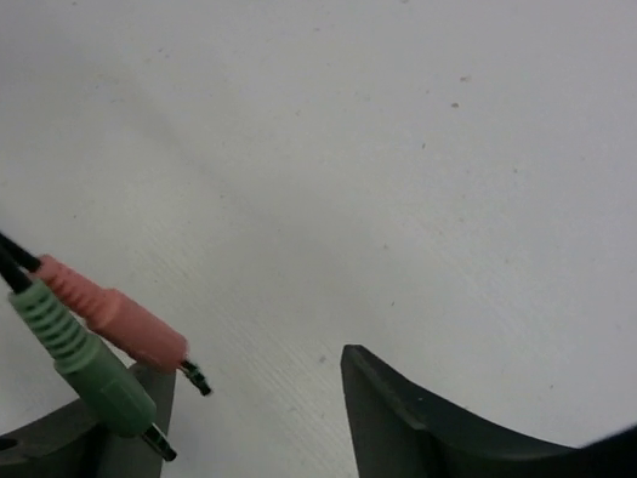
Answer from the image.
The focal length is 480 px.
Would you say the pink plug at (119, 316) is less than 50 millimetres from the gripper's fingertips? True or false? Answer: False
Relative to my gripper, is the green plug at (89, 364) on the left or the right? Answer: Left
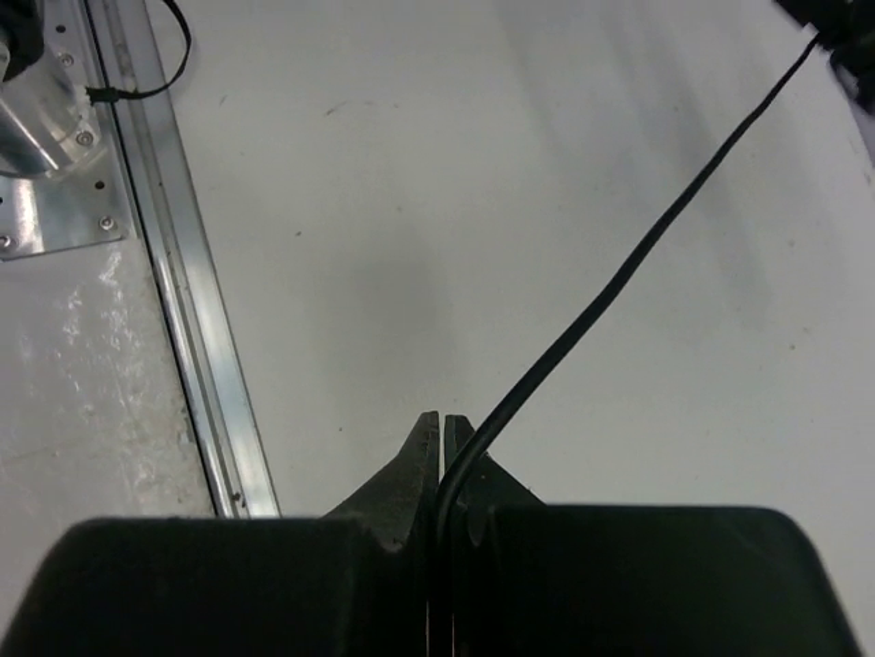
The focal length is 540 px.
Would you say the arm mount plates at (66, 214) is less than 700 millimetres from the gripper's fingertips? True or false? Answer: True
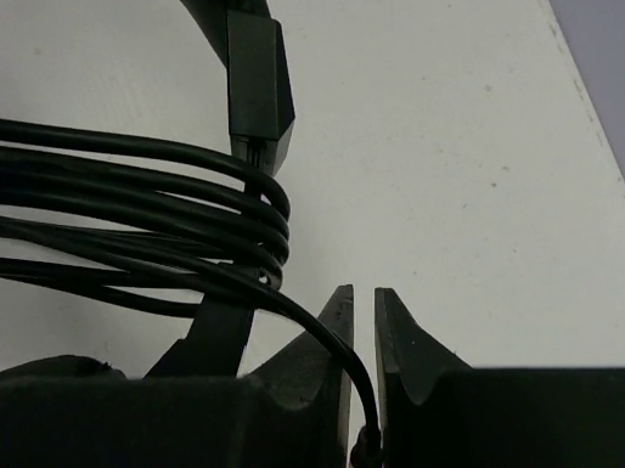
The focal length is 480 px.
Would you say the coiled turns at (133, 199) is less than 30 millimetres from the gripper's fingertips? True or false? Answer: False
